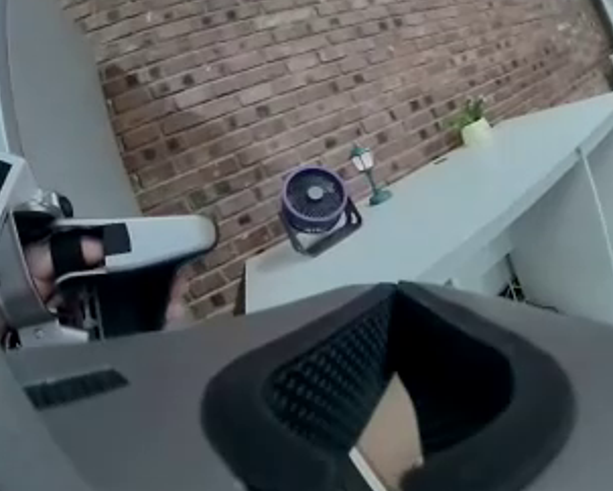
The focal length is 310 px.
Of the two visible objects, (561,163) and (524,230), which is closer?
(561,163)

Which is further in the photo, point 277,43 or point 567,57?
point 567,57

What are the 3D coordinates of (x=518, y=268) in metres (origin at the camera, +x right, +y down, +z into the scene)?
(0.815, 0.145, 1.060)

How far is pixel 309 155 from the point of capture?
96.8cm

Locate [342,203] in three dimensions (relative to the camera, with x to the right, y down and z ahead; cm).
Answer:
(7.8, -9.1, 69.1)

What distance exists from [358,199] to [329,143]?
0.214 meters

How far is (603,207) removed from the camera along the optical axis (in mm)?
817

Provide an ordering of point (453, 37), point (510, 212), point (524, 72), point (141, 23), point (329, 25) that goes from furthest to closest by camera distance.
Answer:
point (524, 72), point (453, 37), point (329, 25), point (141, 23), point (510, 212)

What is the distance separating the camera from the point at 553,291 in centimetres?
94.4

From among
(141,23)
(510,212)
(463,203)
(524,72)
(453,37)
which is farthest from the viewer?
(524,72)

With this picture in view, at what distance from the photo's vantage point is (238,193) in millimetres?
950

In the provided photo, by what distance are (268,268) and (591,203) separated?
87.7cm

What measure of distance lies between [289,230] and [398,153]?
565 millimetres

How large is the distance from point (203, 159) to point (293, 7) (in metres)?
0.602

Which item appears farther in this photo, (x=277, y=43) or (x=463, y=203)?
(x=277, y=43)

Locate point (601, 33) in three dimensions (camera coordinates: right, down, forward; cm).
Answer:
(217.4, -143.5, 118.9)

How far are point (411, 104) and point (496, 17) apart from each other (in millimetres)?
774

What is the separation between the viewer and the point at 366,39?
0.924m

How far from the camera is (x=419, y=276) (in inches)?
17.25

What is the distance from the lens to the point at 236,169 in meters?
0.936

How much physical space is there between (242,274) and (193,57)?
2.242 ft

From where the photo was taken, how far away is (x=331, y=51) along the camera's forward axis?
0.913 meters

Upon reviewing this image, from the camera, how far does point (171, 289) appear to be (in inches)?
9.25
